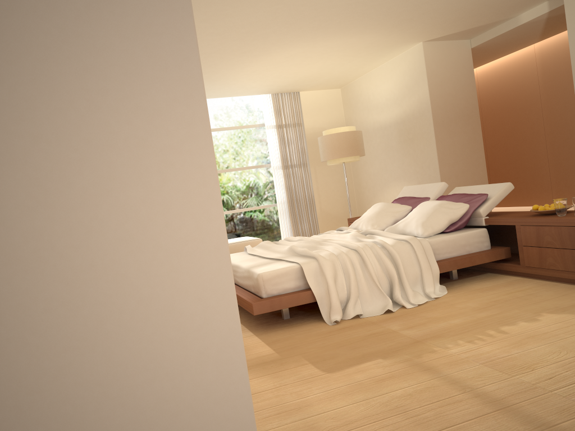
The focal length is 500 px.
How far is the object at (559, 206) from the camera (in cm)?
414.5
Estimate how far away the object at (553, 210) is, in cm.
439.6
